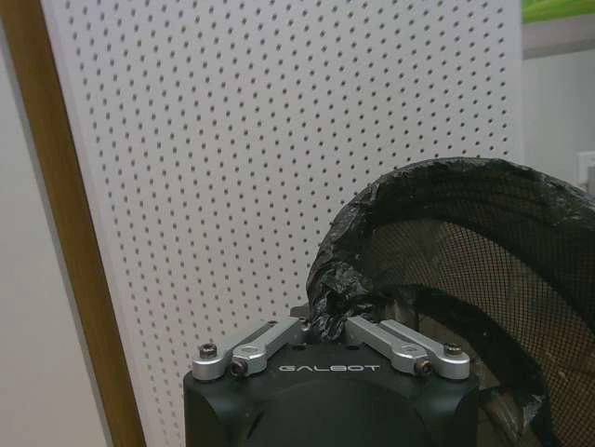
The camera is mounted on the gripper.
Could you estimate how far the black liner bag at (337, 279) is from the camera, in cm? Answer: 17.7 centimetres
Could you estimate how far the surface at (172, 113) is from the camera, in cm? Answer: 41.2 centimetres
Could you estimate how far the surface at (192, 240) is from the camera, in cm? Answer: 43.8 centimetres
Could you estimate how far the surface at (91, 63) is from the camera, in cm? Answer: 39.9 centimetres
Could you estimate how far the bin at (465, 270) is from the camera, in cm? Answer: 27.2 centimetres
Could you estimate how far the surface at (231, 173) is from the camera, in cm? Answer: 42.6 centimetres
